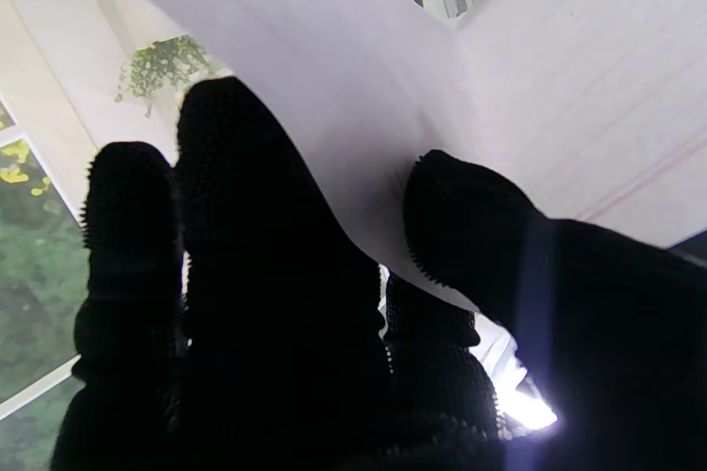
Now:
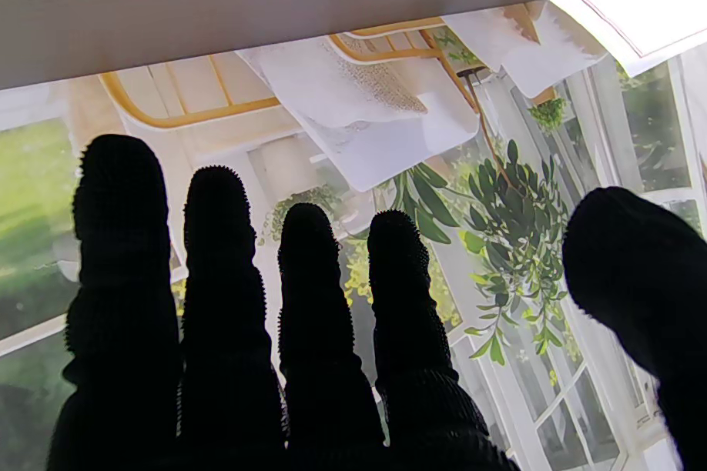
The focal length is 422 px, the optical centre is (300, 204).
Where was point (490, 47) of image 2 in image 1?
out of view
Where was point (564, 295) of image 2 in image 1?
hidden
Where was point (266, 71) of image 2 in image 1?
out of view
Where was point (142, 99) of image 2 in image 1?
out of view
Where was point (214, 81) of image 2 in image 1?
out of view
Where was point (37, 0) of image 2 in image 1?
out of view
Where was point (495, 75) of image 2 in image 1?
out of view
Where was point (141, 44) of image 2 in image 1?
out of view
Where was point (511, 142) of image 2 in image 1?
out of view
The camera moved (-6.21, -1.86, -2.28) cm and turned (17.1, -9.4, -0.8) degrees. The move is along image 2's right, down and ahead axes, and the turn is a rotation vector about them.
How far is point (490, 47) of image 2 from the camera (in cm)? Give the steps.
Same point in image 1: out of view, so can't triangulate
Depth by eye: about 80.6 cm
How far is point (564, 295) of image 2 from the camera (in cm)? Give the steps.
Same point in image 1: hidden, so can't triangulate
Depth by eye: about 68.6 cm
